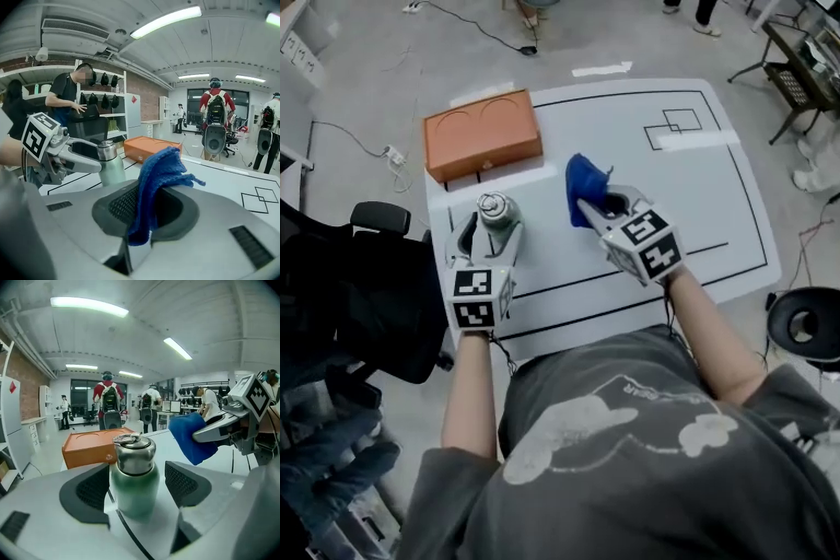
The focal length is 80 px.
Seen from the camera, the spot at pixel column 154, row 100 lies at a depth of 3.70 m.
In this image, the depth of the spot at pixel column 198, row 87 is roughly 3.35 m.
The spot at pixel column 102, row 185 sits 0.24 m from the camera.
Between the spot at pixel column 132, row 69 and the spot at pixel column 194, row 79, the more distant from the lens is the spot at pixel column 194, row 79.
